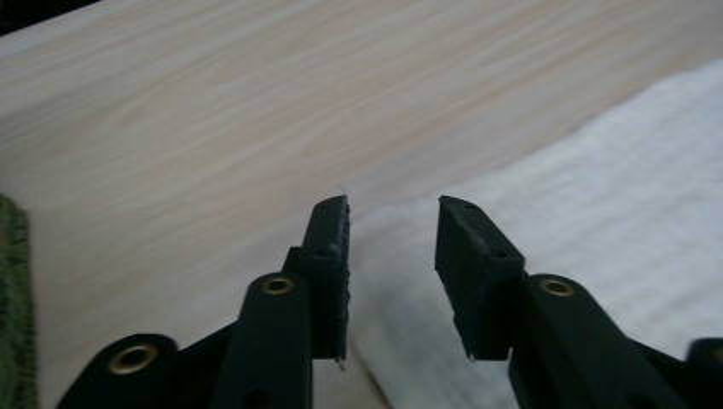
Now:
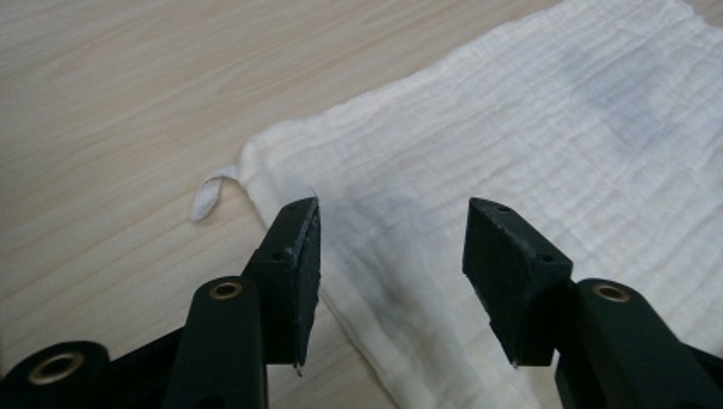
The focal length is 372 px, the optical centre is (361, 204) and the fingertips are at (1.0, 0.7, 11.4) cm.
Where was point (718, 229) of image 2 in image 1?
out of view
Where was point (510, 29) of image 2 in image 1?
[681, 82]
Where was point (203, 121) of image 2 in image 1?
[284, 194]
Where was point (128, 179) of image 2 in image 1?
[197, 267]
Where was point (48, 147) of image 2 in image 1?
[114, 215]
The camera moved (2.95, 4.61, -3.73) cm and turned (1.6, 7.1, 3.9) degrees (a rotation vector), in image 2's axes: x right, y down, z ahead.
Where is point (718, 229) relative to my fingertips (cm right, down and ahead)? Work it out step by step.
Same point in image 1: out of view, so can't triangulate
Depth ≈ 16.0 cm
Right of the camera = (x - centre x) × depth / focal length = (718 - 361) × 16.0 / 372 = 15.4 cm
Down from the camera = (y - centre y) × depth / focal length = (229 - 204) × 16.0 / 372 = 1.1 cm
Offset = (right, down, depth) - fingertips = (15.4, 1.1, 16.0) - (1.0, 0.7, 11.4) = (14.4, 0.4, 4.6) cm
Between the fingers? no
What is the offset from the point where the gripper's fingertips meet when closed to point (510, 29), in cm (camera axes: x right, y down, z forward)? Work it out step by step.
Same point in image 1: (681, 82)
Lens distortion: small
Without the rotation = (681, 82) rotated by (-1.6, -7.1, -3.9) degrees = (598, 86)
Shift in x = 598 - 510 = 88 px
Pixels from centre = 598 - 361 = 237 px
Depth = (focal length × move right - pixels from centre × move ahead) / shift = (372 × 2.95 - 237 × (-3.73)) / 88 = (1097.4 - (-884.01)) / 88 = 1981.41 / 88 = 22.5 cm
Right of the camera = (x - centre x) × depth / focal length = (510 - 361) × 22.5 / 372 = 9.0 cm
Down from the camera = (y - centre y) × depth / focal length = (29 - 204) × 22.5 / 372 = -10.6 cm
Offset = (right, down, depth) - fingertips = (9.0, -10.6, 22.5) - (1.0, 0.7, 11.4) = (8.0, -11.3, 11.1) cm
Between the fingers? no
